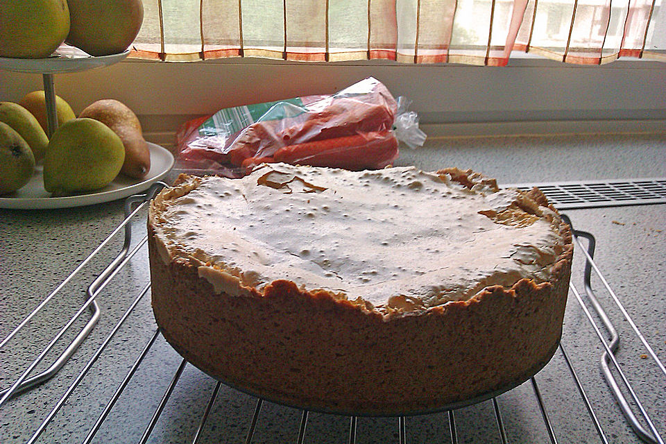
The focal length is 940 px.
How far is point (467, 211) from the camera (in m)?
0.72
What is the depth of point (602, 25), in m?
1.14
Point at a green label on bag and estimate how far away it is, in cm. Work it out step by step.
Location: (250, 116)
Edges: (198, 129), (302, 104)
Apparent size = √((302 − 198)² + (129 − 104)²) = 107 px
True size ≈ 12.0 cm
Distance = focal length × true size ÷ apparent size = 940 × 12.0 ÷ 107 = 105.4 cm
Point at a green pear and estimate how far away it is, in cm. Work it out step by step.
Location: (82, 157)
Edges: (44, 184), (116, 134)
Apparent size = √((116 − 44)² + (184 − 134)²) = 88 px
True size ≈ 8.4 cm
Distance = focal length × true size ÷ apparent size = 940 × 8.4 ÷ 88 = 89.7 cm
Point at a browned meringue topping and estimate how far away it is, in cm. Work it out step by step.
Location: (359, 233)
Edges: (157, 225), (562, 244)
Apparent size = √((562 − 157)² + (244 − 225)²) = 405 px
True size ≈ 29.6 cm
Distance = focal length × true size ÷ apparent size = 940 × 29.6 ÷ 405 = 68.7 cm
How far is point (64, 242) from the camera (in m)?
0.86
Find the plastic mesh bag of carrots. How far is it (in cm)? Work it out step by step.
Location: (301, 133)
Edges: (178, 148), (417, 118)
Apparent size = √((417 − 178)² + (148 − 118)²) = 241 px
True size ≈ 26.3 cm
Distance = focal length × true size ÷ apparent size = 940 × 26.3 ÷ 241 = 102.6 cm
